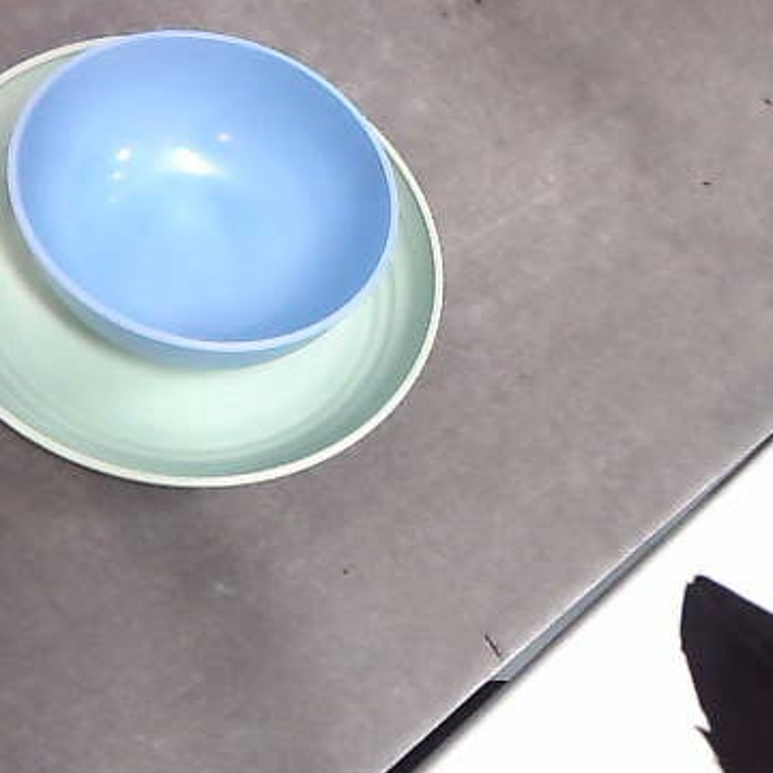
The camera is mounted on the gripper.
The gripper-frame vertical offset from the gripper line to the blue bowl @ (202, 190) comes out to 0.2 cm up.
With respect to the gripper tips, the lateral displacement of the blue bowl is 5.1 cm to the left.
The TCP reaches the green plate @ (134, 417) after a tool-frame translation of 7.0 cm to the left, 6.7 cm down and 21.9 cm forward.
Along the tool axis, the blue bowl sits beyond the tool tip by 29.6 cm.
